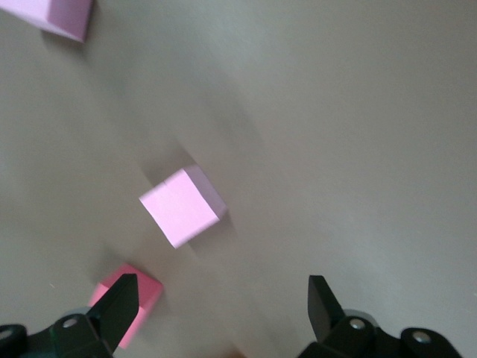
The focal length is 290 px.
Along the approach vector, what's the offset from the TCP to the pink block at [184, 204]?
Roughly 14.1 cm.
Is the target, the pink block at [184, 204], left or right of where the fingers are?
Left.
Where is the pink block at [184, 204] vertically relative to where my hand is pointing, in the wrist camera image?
Up by 2.6 cm.
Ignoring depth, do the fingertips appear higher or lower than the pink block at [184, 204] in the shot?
Lower.
